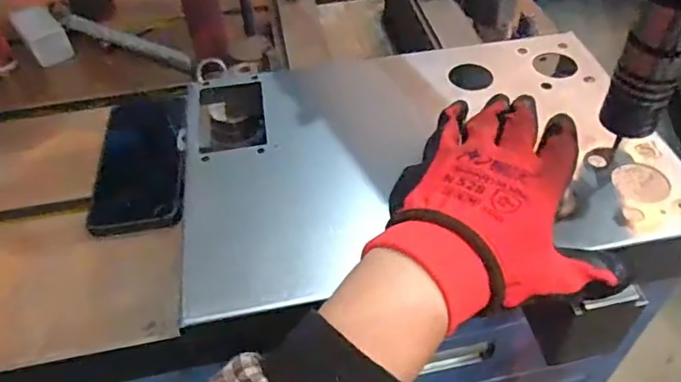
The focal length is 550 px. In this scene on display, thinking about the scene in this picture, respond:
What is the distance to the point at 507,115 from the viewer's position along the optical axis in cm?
33.2

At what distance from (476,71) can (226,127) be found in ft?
0.68

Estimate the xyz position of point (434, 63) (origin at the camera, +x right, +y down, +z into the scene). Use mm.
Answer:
(71, -97, 412)

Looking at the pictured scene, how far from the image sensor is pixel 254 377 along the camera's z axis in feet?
0.74

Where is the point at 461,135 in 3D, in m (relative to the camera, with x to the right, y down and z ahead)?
(0.072, -0.033, 0.321)

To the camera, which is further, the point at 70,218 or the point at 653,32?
the point at 70,218

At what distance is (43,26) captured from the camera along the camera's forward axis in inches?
25.82

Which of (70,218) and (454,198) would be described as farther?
(70,218)

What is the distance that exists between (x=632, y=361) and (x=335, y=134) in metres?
1.05

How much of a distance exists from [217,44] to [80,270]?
0.29 metres

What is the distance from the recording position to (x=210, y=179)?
34.2 centimetres

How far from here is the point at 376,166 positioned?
33.8cm

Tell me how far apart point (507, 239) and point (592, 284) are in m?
0.06

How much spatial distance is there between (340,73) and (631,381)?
1032 millimetres

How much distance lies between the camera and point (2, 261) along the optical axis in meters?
0.46

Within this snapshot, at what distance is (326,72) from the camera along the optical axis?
1.354 ft

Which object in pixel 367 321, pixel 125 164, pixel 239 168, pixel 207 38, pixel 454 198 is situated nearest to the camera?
pixel 367 321

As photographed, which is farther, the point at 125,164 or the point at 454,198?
the point at 125,164

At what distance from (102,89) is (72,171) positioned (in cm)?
14.7

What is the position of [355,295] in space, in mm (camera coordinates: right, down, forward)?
(7, 46, 241)

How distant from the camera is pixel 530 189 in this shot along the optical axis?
269 mm

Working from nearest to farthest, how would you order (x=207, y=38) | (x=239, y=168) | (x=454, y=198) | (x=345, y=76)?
(x=454, y=198) < (x=239, y=168) < (x=345, y=76) < (x=207, y=38)

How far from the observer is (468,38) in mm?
511
